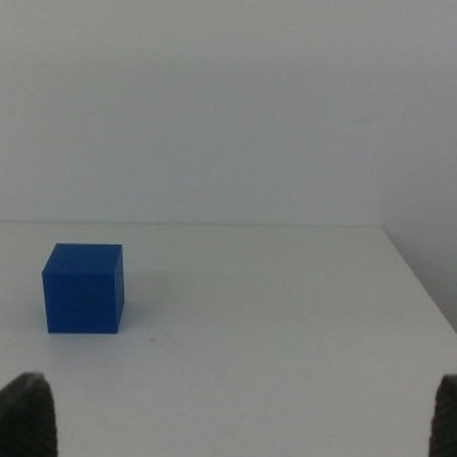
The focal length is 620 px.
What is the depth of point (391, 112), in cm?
62.9
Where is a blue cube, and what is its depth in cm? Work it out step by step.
Location: (82, 287)
Endpoints: (82, 245), (82, 333)
Size in pixels = 333 - 245 = 88 px
Real size ≈ 6.7 cm
Distance = focal length * real size / size in pixels = 620 * 6.7 / 88 = 47.2 cm
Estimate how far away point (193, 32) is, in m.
0.589
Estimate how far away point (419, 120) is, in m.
0.633
